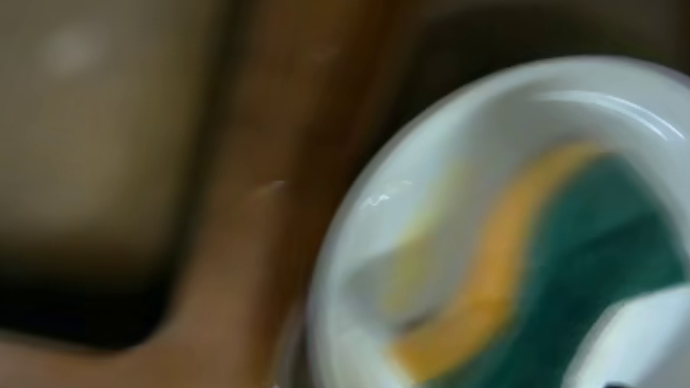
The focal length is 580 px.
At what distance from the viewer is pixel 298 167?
0.217 meters

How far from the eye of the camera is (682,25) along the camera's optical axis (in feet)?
0.772

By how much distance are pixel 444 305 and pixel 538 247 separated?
45 millimetres

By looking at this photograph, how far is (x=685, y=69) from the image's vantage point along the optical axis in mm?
239

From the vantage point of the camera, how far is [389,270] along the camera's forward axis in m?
0.227

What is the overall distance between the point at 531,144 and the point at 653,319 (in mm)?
103

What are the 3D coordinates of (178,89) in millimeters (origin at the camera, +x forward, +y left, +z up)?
(201, 59, 37)

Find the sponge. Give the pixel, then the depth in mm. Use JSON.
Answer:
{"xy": [545, 305], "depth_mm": 209}

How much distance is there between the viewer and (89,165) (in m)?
0.200

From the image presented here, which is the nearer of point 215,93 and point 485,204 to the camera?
point 215,93

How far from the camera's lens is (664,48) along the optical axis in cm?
23.6

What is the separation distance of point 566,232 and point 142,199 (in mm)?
152

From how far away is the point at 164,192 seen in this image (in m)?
0.208

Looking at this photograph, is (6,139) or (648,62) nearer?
(6,139)

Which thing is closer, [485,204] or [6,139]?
[6,139]

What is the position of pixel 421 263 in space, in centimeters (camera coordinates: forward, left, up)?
(23.0, -3.0, -2.8)

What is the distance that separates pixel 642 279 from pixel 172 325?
0.174m

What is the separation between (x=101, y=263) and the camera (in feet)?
0.684
